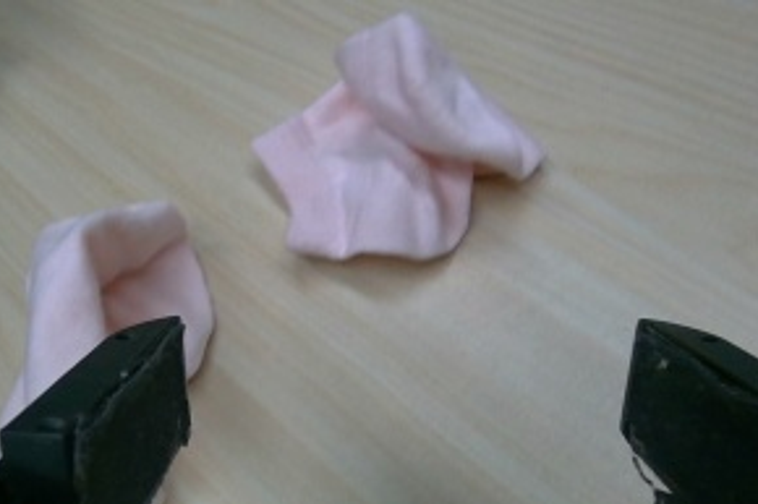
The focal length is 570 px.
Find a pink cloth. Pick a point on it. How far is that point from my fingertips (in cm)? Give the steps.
Where the fingertips would meet: at (399, 346), depth ≈ 11.2 cm
Pink cloth: at (372, 160), depth ≈ 20.2 cm
Forward = object depth − fingertip depth = 20.2 − 11.2 = 9.0 cm
Right of the fingertips ≈ -0.2 cm
Down from the fingertips ≈ -6.1 cm
Distance = √(forward² + right² + down²) = √(9.0² + (-0.2)² + (-6.1)²) = 10.9 cm
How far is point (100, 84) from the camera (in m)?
0.277
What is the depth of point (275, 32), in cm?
27.0
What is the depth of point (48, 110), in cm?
27.4
